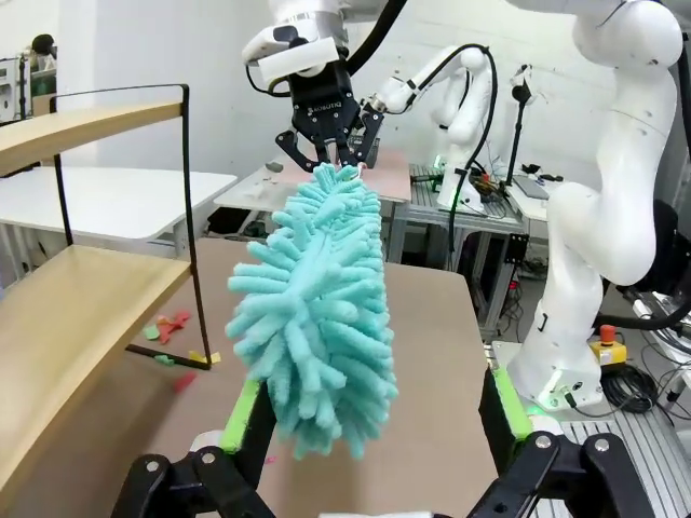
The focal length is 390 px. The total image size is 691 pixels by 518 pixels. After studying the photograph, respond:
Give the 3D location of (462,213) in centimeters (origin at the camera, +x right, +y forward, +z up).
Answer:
(50.7, 163.6, 22.5)

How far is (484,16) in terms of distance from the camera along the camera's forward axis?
2589 mm

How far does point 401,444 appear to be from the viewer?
41.9 centimetres

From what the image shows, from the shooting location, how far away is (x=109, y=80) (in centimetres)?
145.3

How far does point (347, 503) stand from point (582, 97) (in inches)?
140.34

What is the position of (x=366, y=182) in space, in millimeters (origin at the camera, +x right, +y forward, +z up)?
(92, 1704, 364)

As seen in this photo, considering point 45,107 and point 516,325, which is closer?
point 45,107

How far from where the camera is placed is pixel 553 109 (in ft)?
9.26

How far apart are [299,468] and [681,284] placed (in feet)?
8.28

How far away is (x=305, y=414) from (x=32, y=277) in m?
0.42

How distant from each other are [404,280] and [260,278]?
621mm

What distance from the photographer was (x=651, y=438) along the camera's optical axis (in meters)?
0.56

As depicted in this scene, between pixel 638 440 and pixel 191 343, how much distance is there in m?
0.83

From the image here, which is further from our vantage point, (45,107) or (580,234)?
(45,107)

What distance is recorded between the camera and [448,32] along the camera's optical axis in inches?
106.00

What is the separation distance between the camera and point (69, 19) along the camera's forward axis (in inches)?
47.61

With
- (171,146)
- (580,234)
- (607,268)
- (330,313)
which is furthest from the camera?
(171,146)

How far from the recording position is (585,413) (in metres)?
0.56

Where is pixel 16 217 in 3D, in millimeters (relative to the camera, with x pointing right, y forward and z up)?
(-1055, 930, 153)

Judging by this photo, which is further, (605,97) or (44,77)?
(605,97)

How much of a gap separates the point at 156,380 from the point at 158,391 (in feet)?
0.07

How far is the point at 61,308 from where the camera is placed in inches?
12.57

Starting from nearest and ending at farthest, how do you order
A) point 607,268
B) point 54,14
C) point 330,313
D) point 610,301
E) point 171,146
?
1. point 330,313
2. point 607,268
3. point 54,14
4. point 171,146
5. point 610,301
